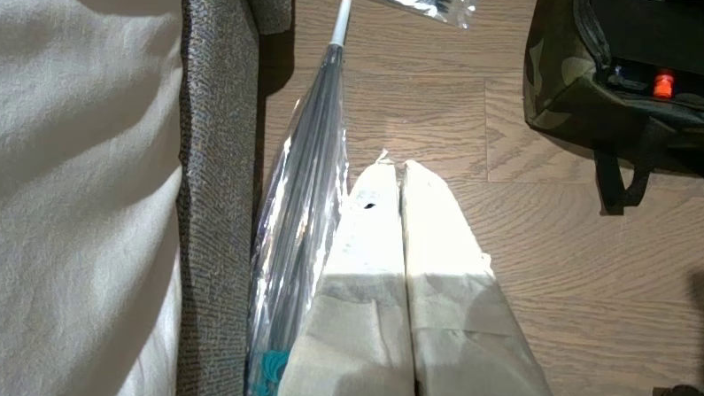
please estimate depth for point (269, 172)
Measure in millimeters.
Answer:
688 millimeters
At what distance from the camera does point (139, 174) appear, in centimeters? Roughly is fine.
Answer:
28 centimeters
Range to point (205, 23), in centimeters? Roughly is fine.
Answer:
40 centimeters
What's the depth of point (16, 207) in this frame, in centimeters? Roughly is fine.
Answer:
19 centimeters
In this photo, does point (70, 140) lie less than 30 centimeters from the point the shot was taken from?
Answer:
yes
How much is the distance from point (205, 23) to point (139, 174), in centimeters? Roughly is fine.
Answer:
16 centimeters
